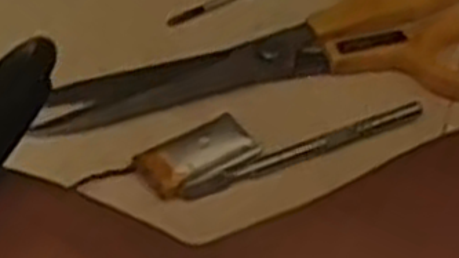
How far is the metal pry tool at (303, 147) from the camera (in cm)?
38.5
